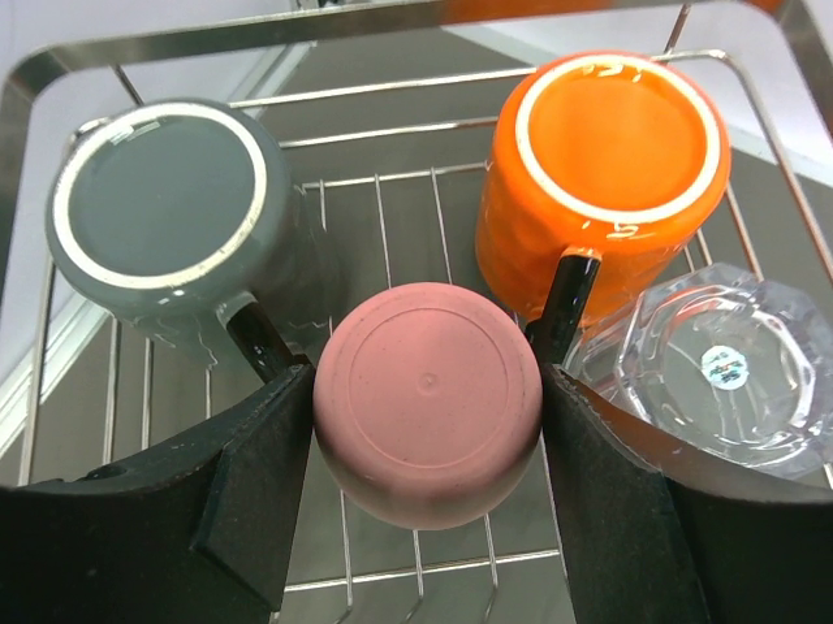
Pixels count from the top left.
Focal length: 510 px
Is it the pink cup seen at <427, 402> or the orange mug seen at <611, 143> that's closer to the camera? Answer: pink cup
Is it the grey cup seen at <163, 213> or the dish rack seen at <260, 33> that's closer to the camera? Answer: grey cup
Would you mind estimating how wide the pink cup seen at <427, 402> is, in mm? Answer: 59
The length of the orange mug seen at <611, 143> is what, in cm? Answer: 11.7
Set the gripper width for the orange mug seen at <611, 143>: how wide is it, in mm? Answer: 80
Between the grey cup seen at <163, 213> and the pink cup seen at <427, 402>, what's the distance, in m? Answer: 0.109
